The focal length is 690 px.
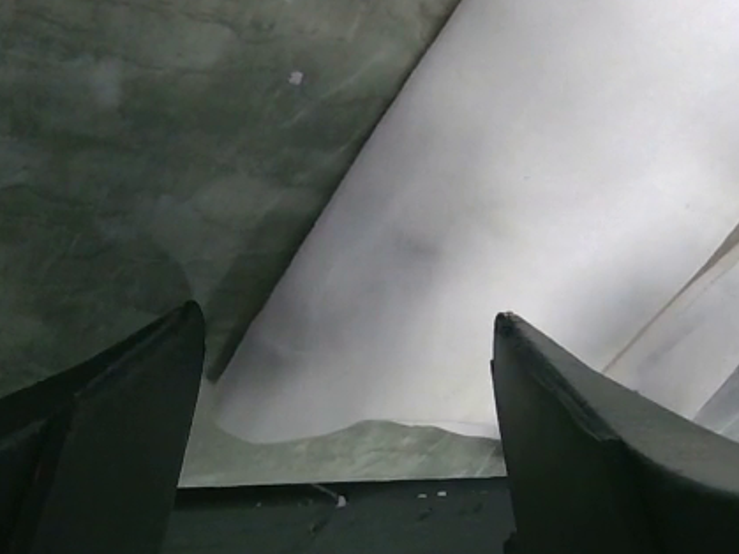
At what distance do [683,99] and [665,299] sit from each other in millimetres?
94

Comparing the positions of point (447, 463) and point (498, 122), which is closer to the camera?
point (498, 122)

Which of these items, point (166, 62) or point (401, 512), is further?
point (401, 512)

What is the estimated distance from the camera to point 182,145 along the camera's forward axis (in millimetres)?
128

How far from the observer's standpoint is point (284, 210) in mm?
149

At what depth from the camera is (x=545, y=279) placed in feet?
0.701

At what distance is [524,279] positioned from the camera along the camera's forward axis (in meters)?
0.208

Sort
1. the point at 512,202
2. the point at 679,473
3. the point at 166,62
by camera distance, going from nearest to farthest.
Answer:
the point at 679,473 < the point at 166,62 < the point at 512,202

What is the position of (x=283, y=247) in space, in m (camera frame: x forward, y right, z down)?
(0.156, -0.019, -0.007)

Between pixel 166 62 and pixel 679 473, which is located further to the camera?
pixel 166 62

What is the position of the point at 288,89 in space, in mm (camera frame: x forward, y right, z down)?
(130, -15, -36)

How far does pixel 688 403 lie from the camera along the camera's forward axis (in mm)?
332

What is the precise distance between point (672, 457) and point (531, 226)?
0.410ft

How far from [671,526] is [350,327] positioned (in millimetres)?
127

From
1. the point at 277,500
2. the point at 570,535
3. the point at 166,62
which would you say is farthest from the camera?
the point at 277,500

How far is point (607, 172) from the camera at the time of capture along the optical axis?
0.636ft

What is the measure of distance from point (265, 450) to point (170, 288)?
0.072 meters

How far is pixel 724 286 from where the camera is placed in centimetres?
27.5

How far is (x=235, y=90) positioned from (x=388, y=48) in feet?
0.105

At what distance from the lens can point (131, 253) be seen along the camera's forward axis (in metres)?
0.138

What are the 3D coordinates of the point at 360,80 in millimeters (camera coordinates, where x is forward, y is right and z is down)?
(137, -2, -39)

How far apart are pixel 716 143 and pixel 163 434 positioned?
0.183m

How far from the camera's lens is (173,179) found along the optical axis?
0.131 metres
